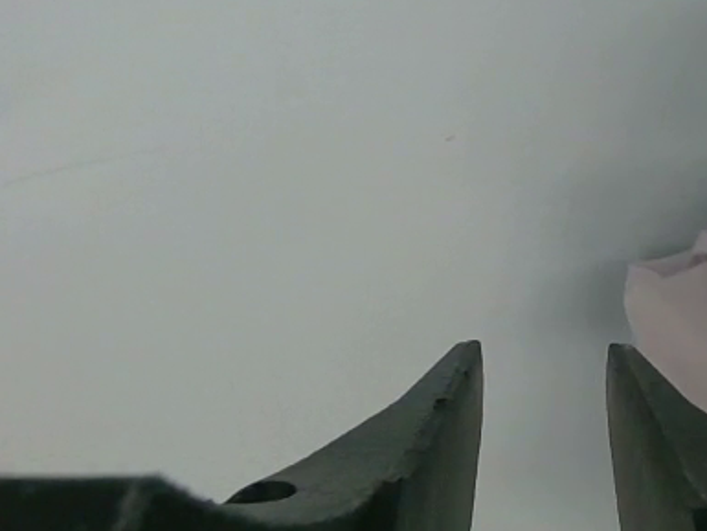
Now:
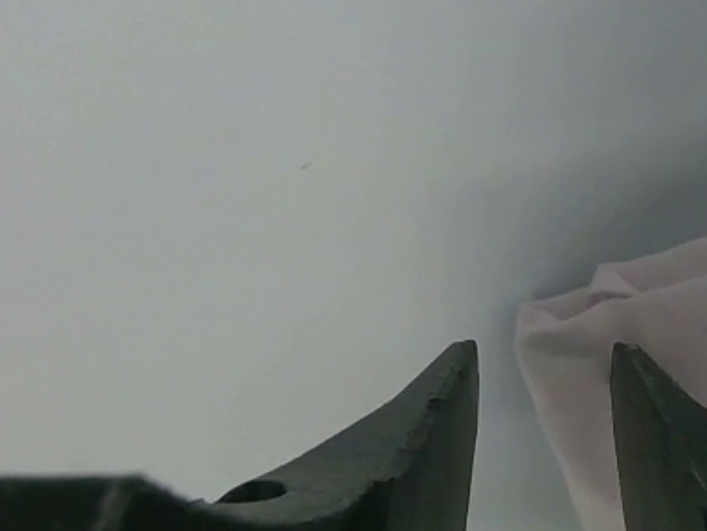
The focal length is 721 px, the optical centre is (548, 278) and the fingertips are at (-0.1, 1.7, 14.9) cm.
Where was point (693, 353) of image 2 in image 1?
out of view
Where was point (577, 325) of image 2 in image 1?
[677, 284]
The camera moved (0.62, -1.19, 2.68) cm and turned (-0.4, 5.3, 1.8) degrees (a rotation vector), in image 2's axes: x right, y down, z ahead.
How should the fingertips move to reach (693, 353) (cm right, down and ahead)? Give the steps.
Same point in image 1: out of view, so can't triangulate
Estimated depth ≈ 16.0 cm
Right of the camera = (x - centre x) × depth / focal length = (693 - 548) × 16.0 / 721 = 3.2 cm
Down from the camera = (y - centre y) × depth / focal length = (353 - 278) × 16.0 / 721 = 1.7 cm
Offset = (right, down, depth) - fingertips = (3.2, 1.7, 16.0) - (-0.1, 1.7, 14.9) = (3.3, 0.0, 1.1) cm
Between the fingers? maybe
